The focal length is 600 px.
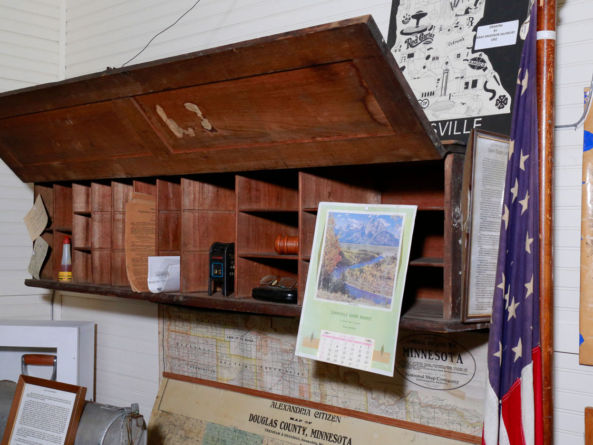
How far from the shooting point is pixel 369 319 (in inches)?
86.9

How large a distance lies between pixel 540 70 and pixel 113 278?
2321mm

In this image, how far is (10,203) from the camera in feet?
13.1

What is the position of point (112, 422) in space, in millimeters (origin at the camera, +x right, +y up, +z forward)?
(-850, -925, 2714)

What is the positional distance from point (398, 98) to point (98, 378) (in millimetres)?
2981

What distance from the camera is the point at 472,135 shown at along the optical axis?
6.93ft

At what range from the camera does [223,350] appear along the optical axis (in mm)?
3314

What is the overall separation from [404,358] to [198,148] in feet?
4.29

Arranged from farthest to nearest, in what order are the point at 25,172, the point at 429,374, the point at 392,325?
the point at 25,172 → the point at 429,374 → the point at 392,325

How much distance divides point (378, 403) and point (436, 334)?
1.42 feet

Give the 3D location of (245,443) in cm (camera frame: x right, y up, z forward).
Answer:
(-26, -111, 300)

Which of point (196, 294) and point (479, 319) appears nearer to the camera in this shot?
point (479, 319)

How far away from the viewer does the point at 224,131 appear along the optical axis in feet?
8.20

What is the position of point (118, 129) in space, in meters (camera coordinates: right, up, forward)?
(-0.85, 0.45, 2.83)

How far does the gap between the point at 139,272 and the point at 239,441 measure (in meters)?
1.00

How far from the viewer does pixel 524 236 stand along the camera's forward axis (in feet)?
6.71

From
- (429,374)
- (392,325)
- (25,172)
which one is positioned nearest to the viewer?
(392,325)

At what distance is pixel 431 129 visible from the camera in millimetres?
2052

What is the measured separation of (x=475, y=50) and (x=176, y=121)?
1.28 m

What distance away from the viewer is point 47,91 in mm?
2819

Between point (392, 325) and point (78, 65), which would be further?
point (78, 65)

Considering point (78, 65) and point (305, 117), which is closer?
point (305, 117)

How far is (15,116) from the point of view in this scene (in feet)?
10.4
